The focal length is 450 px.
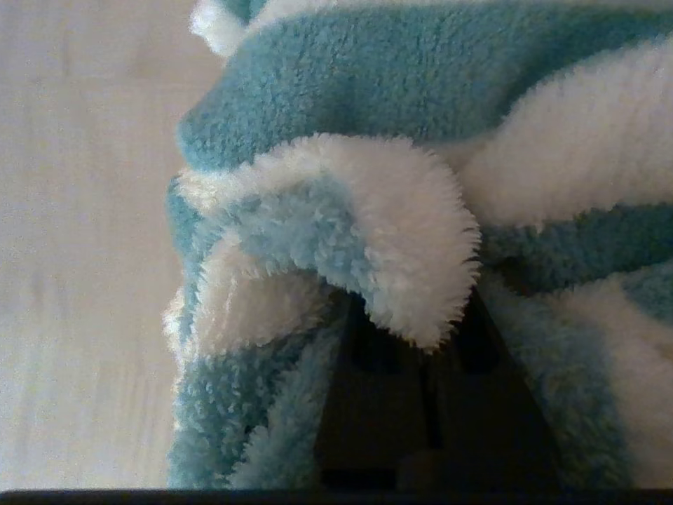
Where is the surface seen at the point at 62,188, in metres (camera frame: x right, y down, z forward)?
(-0.145, -0.034, 0.251)

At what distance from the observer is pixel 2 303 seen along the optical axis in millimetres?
285

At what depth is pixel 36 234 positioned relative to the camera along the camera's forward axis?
265 mm

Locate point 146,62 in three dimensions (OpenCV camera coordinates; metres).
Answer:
(-0.088, -0.088, 0.216)

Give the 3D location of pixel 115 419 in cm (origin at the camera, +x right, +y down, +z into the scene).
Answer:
(-11.2, 8.5, 23.7)

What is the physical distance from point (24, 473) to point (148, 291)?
159 mm

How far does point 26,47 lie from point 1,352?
7.03 inches

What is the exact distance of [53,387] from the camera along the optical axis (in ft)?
0.860

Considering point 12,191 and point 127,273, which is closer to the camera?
point 127,273

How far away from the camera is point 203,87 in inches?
7.81

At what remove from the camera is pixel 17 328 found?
0.912 ft

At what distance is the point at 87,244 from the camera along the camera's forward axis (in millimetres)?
242

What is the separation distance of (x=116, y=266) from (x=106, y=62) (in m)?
0.100

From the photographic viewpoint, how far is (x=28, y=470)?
27.9 cm

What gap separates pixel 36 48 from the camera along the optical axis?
0.850 feet

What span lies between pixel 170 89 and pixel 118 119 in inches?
1.46

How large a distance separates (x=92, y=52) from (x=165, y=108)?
61 mm

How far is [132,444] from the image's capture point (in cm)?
23.2

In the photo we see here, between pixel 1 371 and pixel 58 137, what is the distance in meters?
0.149
